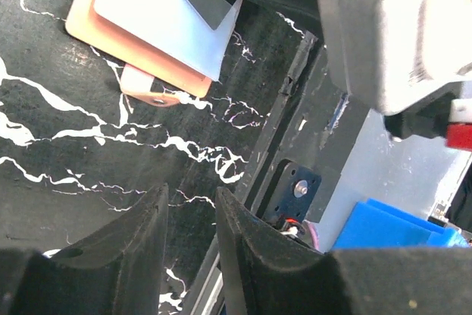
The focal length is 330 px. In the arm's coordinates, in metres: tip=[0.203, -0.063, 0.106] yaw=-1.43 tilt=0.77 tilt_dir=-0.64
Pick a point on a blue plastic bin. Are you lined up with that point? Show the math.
Blue plastic bin: at (380, 226)
Where the gripper would land if lowered vertically: (115, 141)
Gap right in the picture ~ 0.312 m
Gap up in the picture ~ -0.156 m
Picture right, in the arm's axes = (cos(yaw), sin(yaw)) = (cos(-1.43), sin(-1.43)) = (0.140, -0.990)
Picture up, in the arm's axes = (-sin(yaw), cos(yaw)) = (0.990, 0.140)
Move = gap right * picture right + gap up * picture up = 0.312 * (0.140, -0.990) + (-0.156) * (0.990, 0.140) = (-0.111, -0.331) m
New position = tip + move = (0.203, -0.063) + (-0.111, -0.331) = (0.092, -0.394) m
Distance to move = sqrt((-0.111)**2 + (-0.331)**2) = 0.349 m
Lined up (within 0.02 m)? 0.349 >= 0.02, so no
